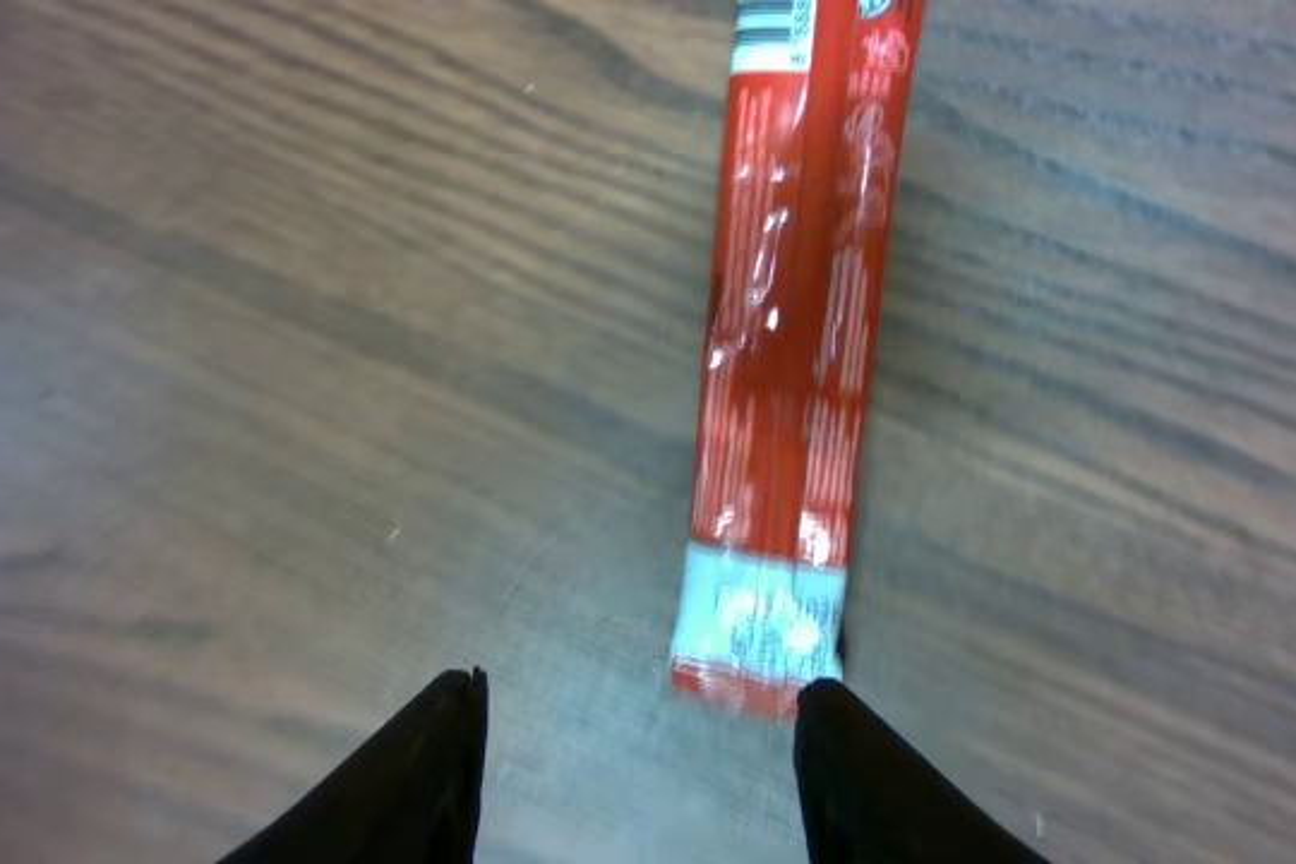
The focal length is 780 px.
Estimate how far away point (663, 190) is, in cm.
14.4
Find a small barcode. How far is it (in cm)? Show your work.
Position in the image: (774, 44)
Opposite edges: (735, 37), (812, 37)
Size in the image = 812 - 735 = 77 px
Actual size ~ 1.3 cm
Distance = focal length * actual size / size in the image = 780 * 1.3 / 77 = 13.2 cm
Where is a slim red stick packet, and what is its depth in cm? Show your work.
Position in the image: (826, 49)
Opposite edges: (705, 344), (872, 361)
Size in the image = sqrt((872 - 705)**2 + (361 - 344)**2) = 168 px
Actual size ~ 2.9 cm
Distance = focal length * actual size / size in the image = 780 * 2.9 / 168 = 13.5 cm
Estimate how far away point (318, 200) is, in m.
0.163
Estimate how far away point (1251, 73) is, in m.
0.117
